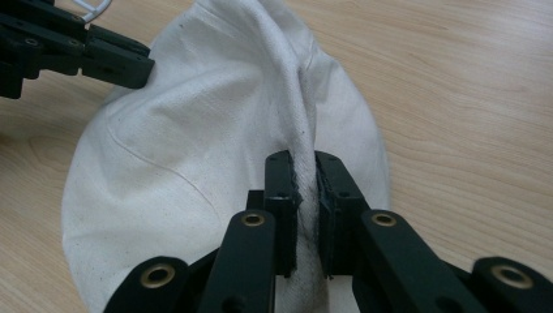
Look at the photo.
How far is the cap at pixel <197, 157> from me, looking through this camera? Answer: 17.6 cm
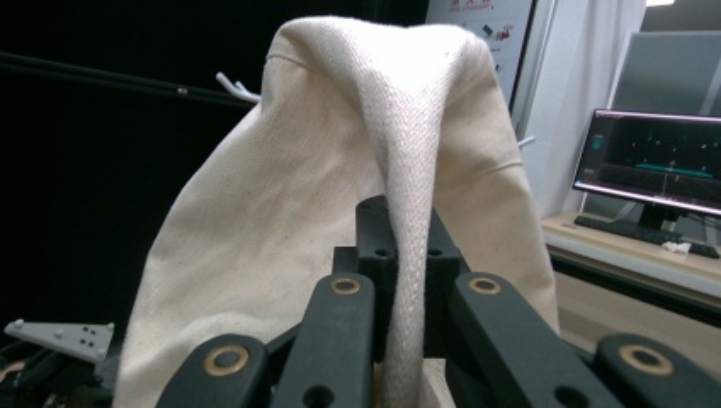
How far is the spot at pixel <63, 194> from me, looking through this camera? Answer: 94.4 cm
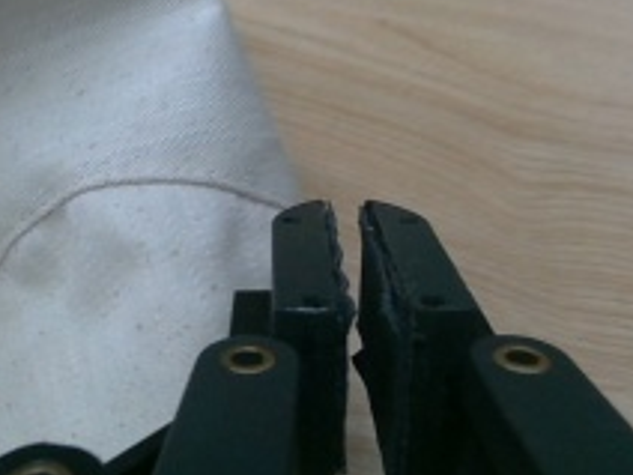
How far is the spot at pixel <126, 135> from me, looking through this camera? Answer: 14.9 cm
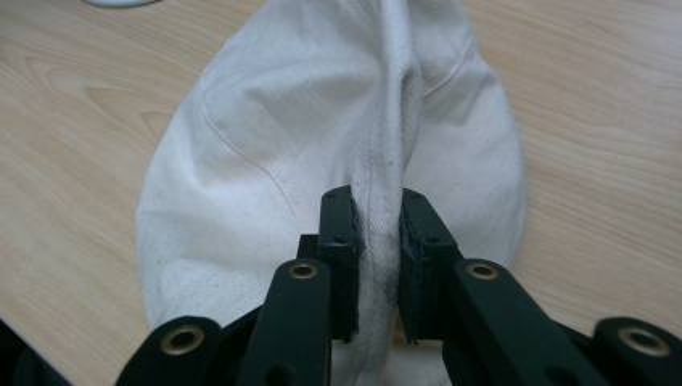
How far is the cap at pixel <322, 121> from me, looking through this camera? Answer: 16.1 cm
